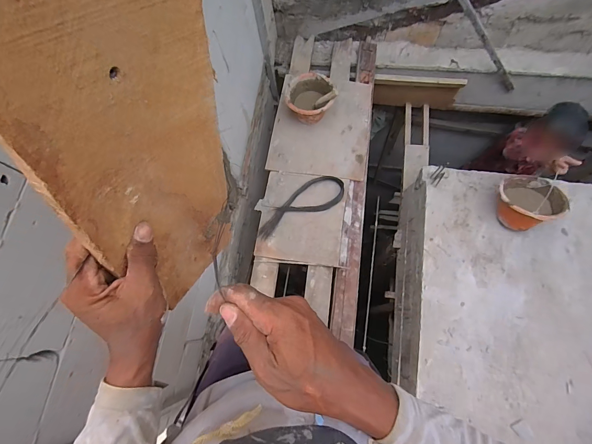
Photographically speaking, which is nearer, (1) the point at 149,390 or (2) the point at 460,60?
(1) the point at 149,390

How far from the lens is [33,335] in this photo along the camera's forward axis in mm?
556

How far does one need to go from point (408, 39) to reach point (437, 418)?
221.8 centimetres

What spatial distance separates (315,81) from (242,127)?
1.532ft

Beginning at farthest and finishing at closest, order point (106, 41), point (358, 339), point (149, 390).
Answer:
point (358, 339)
point (149, 390)
point (106, 41)

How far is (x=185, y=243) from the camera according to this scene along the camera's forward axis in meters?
0.392

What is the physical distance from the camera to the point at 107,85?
0.204 metres

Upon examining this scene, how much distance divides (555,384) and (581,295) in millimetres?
401

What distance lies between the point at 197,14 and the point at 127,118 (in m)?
0.096

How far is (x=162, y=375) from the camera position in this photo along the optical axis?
43.36 inches

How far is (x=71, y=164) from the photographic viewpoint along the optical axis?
8.08 inches

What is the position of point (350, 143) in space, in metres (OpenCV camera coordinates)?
(0.296, -0.421, 1.667)

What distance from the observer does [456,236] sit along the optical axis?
1493 mm

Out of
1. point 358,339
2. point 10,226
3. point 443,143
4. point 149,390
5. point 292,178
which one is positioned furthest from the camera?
point 443,143

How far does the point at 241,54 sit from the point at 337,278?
1.135 metres

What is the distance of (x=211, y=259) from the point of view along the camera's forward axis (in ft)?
1.592

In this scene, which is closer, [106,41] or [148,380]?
[106,41]

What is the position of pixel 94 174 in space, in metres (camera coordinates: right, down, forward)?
(-0.147, -0.035, 0.226)

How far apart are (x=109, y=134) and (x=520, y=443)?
1.713 metres

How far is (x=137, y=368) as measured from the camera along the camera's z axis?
30.7 centimetres

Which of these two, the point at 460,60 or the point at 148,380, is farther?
the point at 460,60

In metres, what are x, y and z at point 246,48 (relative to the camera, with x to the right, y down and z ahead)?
(-0.240, -0.839, 1.497)

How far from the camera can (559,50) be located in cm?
186.4
